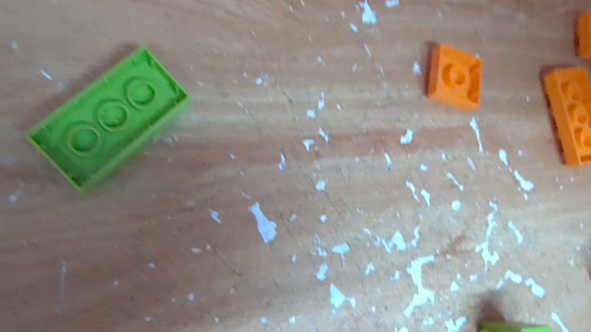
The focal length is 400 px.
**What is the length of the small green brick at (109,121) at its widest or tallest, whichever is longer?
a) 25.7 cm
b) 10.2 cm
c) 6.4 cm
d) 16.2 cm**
c)

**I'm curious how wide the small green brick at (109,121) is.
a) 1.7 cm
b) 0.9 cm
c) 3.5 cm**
c)

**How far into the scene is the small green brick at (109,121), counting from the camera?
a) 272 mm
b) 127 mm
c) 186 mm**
c)

